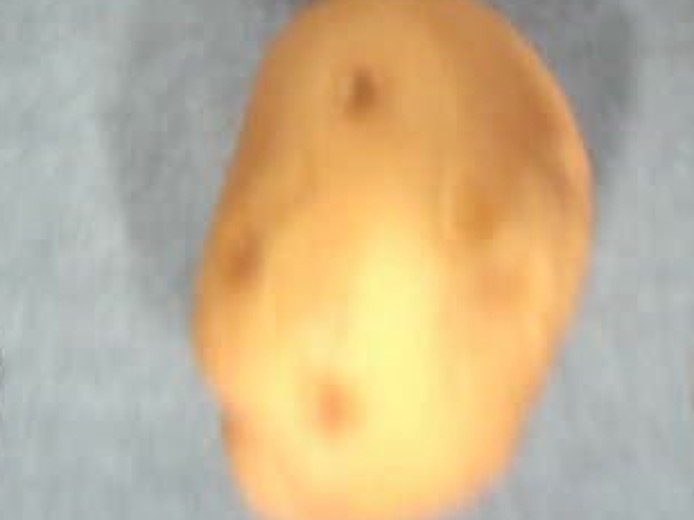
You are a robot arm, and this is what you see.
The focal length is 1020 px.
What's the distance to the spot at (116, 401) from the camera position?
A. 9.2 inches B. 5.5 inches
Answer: A. 9.2 inches
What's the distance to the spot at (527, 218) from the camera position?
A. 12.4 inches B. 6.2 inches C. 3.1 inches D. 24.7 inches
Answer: B. 6.2 inches
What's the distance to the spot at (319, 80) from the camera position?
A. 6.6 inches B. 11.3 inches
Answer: A. 6.6 inches
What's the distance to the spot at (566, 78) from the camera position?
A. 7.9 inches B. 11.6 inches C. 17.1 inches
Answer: A. 7.9 inches
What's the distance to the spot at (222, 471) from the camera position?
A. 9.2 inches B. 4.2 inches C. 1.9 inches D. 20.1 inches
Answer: A. 9.2 inches
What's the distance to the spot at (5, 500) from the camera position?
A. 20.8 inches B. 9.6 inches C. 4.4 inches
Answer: B. 9.6 inches
